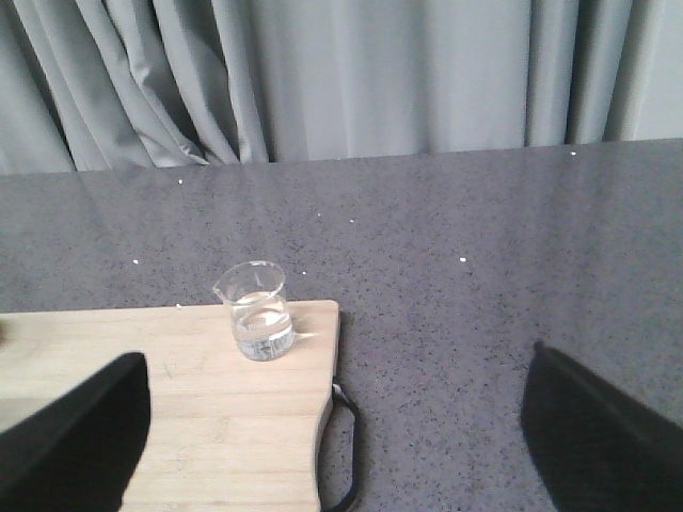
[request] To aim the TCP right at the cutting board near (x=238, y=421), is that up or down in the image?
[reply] down
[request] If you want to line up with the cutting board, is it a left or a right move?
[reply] left
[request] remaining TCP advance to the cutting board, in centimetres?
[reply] 18.6 cm
